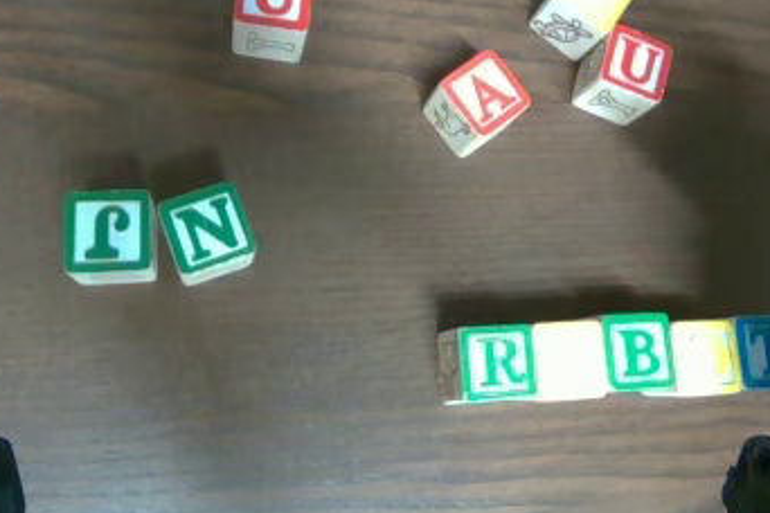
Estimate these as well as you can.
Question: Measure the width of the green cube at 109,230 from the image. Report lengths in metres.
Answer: 0.030

